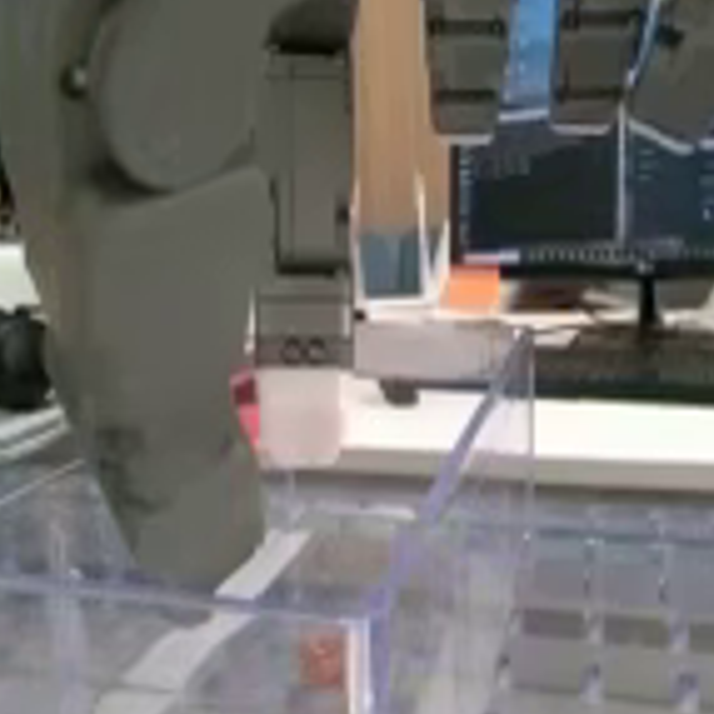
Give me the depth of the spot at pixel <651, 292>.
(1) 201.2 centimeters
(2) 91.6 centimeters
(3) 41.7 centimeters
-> 2
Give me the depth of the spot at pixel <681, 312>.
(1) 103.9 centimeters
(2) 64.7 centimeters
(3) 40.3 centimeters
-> 1
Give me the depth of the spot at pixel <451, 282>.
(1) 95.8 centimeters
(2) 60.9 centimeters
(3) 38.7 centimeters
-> 1
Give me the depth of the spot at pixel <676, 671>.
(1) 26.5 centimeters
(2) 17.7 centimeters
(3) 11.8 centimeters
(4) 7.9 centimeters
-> 2
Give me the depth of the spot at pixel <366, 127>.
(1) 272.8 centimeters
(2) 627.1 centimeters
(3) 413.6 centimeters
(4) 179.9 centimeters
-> 1
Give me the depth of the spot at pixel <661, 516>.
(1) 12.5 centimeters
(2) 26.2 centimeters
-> 2
